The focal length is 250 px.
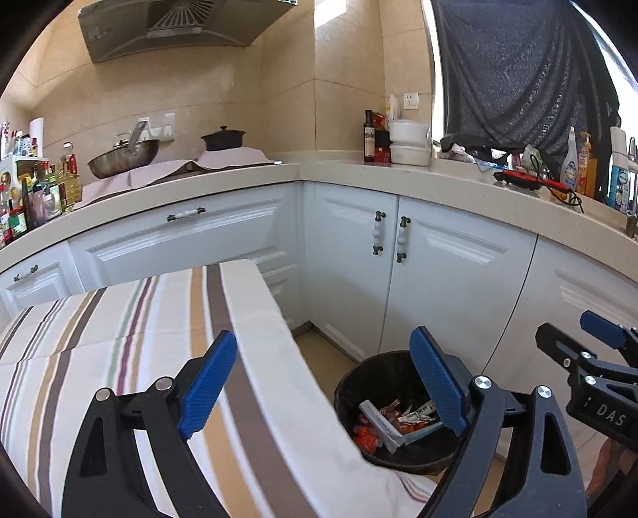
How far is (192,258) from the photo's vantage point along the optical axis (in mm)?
677

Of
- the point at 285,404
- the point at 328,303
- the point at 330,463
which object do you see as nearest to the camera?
the point at 330,463

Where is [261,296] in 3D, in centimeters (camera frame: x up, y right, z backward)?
(-4.5, -9.5, -37.3)

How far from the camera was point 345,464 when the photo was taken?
0.146 meters

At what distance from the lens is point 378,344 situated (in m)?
0.777

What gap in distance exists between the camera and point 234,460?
0.470 ft

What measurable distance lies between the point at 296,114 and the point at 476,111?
79.4 centimetres

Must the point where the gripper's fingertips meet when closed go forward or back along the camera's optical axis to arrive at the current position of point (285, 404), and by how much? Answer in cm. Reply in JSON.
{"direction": "forward", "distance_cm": 7.2}

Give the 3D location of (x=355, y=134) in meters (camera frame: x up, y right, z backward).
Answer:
(0.596, 0.145, -0.974)

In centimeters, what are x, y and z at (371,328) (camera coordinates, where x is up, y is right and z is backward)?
(-20.1, 16.3, -78.3)

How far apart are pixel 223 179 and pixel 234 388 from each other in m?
0.605

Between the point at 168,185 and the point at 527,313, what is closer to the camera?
the point at 527,313

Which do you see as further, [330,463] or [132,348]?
[132,348]

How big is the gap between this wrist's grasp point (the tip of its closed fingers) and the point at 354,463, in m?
0.123

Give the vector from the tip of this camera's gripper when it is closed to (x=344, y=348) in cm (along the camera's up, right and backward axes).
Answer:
(-28.8, 8.9, -81.2)

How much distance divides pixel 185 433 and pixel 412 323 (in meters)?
0.657

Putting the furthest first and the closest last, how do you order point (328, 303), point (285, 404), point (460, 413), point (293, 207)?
point (328, 303)
point (293, 207)
point (285, 404)
point (460, 413)

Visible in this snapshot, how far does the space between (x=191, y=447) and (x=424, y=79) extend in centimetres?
134.6

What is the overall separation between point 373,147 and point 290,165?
397 mm

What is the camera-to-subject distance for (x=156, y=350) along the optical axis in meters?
0.250

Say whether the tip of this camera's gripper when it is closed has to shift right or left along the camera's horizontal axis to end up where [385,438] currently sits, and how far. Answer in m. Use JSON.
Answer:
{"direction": "right", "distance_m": 0.118}

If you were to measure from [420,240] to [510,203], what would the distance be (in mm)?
246

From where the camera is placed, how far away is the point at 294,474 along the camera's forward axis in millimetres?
138

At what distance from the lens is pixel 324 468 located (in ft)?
0.469

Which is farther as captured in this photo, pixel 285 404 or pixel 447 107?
pixel 447 107

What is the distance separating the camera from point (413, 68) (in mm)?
809

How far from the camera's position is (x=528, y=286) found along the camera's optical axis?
35.6 cm
